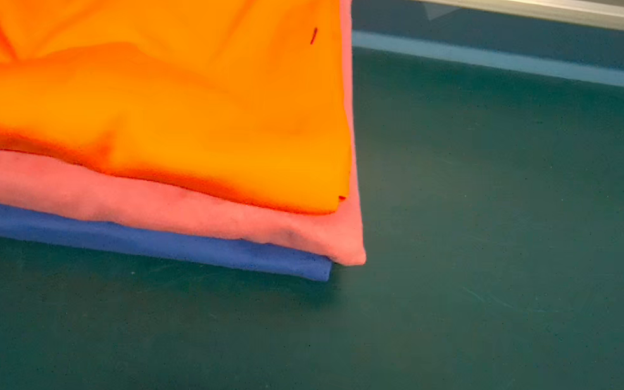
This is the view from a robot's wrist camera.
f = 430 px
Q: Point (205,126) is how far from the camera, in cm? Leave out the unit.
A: 20.4
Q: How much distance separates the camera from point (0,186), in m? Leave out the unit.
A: 0.191
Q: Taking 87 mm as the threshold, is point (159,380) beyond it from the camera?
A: Yes
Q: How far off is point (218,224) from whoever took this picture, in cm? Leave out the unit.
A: 20.7
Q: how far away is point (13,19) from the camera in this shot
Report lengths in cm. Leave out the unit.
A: 23.2
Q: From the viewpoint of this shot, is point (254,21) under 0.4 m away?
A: Yes
